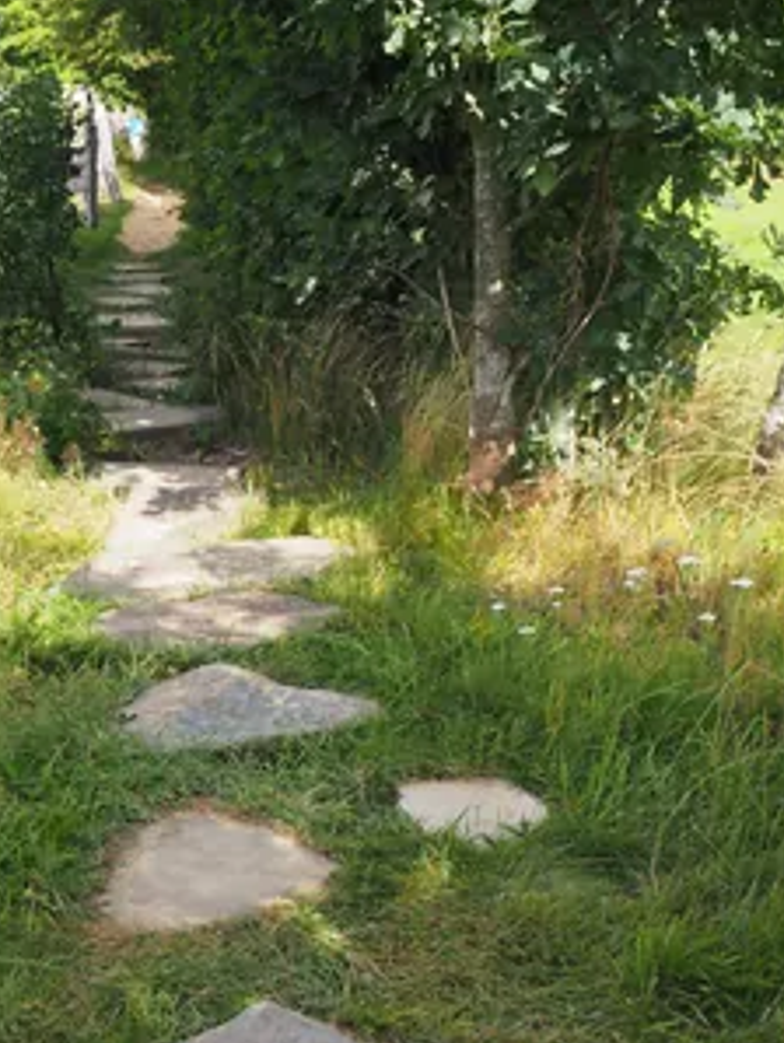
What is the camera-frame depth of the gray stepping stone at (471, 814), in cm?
347.3
